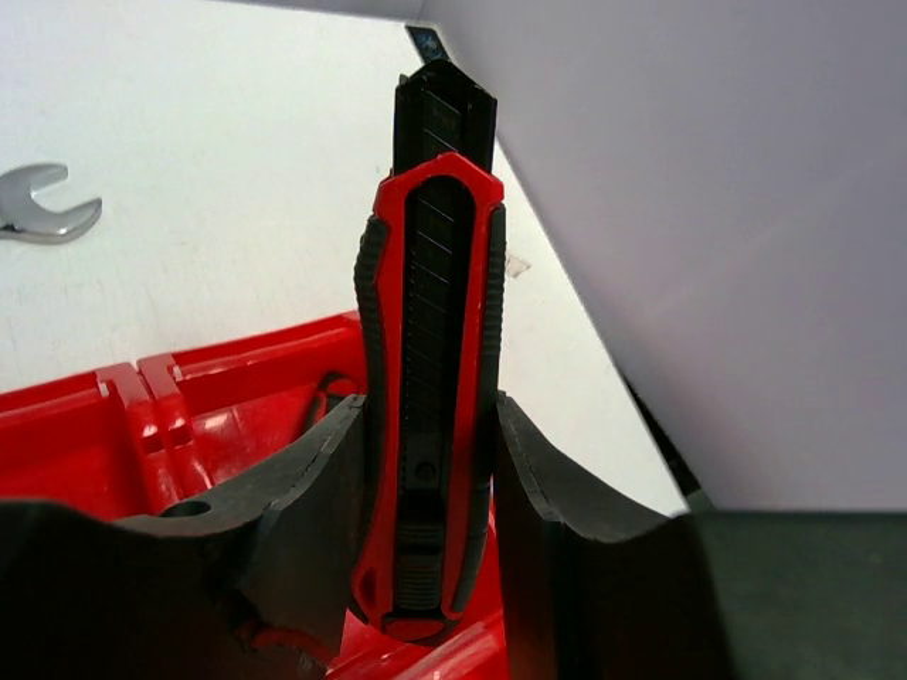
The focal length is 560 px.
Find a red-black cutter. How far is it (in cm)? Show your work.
Position in the image: (430, 265)
Edges: (413, 641), (438, 62)
Span in pixels = √((438 − 413)² + (641 − 62)²) = 580 px
Physical span ≈ 13.4 cm
Distance = focal length × physical span / span in pixels = 560 × 13.4 / 580 = 12.9 cm
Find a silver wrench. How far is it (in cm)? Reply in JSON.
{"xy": [26, 220], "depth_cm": 28.9}
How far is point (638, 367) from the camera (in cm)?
44.8
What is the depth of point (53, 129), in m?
0.324
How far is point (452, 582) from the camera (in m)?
0.136
